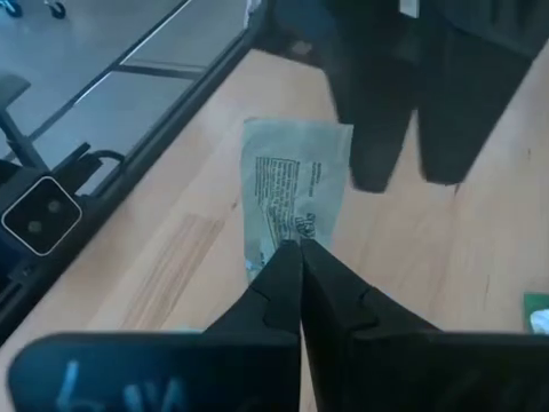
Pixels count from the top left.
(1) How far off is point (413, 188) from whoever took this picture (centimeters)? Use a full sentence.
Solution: Looking through the camera, point (413, 188) is about 25.3 cm away.
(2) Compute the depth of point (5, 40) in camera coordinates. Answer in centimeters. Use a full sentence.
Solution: The distance between the lens and point (5, 40) is 265.5 cm.
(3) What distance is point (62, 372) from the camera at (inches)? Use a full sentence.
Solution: From where the picture was taken, point (62, 372) is about 1.4 in away.
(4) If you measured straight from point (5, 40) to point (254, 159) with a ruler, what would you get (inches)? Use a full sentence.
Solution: A straight line from point (5, 40) to point (254, 159) would be 135.7 in long.
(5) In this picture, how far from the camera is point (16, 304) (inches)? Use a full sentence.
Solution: Seen from the camera, point (16, 304) lies at a depth of 9.5 in.
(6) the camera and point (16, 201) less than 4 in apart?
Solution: No
